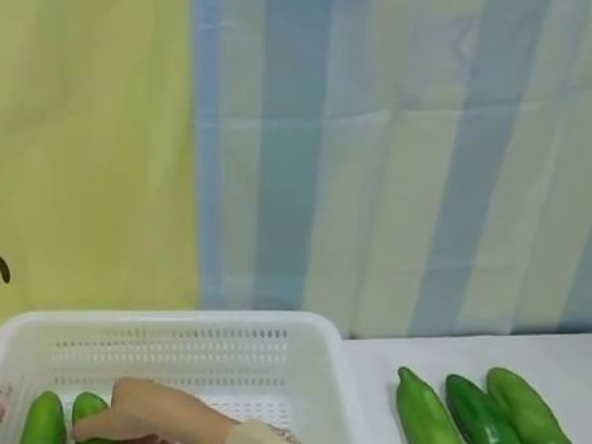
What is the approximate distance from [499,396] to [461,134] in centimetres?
30.6

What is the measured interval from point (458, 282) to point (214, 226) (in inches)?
11.49

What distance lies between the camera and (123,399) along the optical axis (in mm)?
552

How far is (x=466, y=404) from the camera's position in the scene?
0.702m

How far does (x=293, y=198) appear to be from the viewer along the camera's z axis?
62.7 cm

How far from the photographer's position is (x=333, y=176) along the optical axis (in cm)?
62.4

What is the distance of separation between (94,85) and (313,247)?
0.295 m

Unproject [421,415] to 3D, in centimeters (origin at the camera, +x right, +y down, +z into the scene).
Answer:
(11.6, 20.9, 67.8)

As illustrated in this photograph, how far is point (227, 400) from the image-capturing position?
689 mm

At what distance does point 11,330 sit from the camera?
1.984 feet

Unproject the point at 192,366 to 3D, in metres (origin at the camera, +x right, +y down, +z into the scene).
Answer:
(-0.113, 0.172, 0.680)

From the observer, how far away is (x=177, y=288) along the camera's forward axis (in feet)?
2.300

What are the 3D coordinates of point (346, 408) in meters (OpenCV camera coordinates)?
(0.039, 0.177, 0.579)

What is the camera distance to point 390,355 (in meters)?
0.796

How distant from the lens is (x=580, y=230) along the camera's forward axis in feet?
2.518
